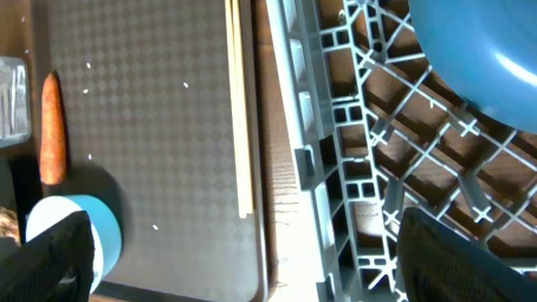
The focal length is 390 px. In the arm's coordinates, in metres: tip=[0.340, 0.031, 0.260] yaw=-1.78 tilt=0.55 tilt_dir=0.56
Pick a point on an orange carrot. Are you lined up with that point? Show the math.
Orange carrot: at (52, 134)
Where the gripper would land: (366, 130)
Error right in the picture ≈ -0.370 m
Error up in the picture ≈ -0.023 m
Picture right, in the arm's axes = (cos(yaw), sin(yaw)) = (cos(-1.78), sin(-1.78)) = (-0.208, -0.978)
Picture up, in the arm's axes = (-sin(yaw), cos(yaw)) = (0.978, -0.208)
Move = error right × picture right + error up × picture up = -0.370 × (-0.208, -0.978) + (-0.023) × (0.978, -0.208) = (0.054, 0.367) m
Target = tip + move = (0.340, 0.031) + (0.054, 0.367) = (0.394, 0.398) m
Length of the move = √(0.054² + 0.367²) = 0.371 m
Lined up (within 0.02 m)? 0.371 ≥ 0.02, so no
